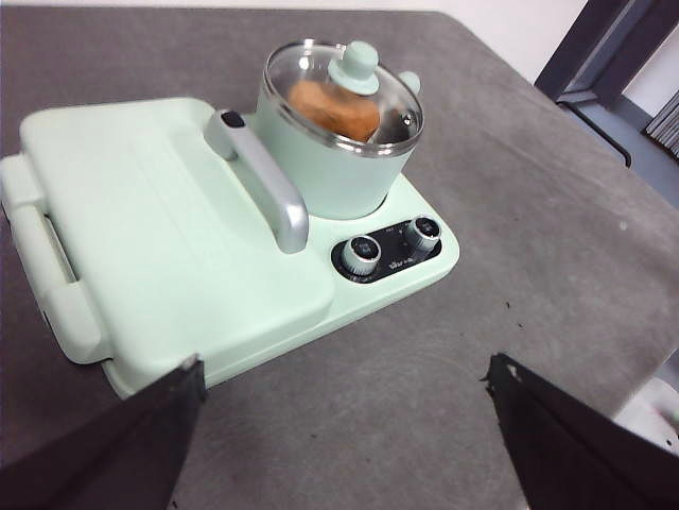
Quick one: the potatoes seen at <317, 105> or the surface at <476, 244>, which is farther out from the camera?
surface at <476, 244>

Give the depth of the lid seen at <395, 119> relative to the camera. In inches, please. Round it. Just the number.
18

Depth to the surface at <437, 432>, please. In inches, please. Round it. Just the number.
17

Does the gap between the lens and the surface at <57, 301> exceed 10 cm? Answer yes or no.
yes

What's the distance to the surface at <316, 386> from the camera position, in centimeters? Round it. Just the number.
42

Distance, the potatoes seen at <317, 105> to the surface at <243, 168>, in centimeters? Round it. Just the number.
9

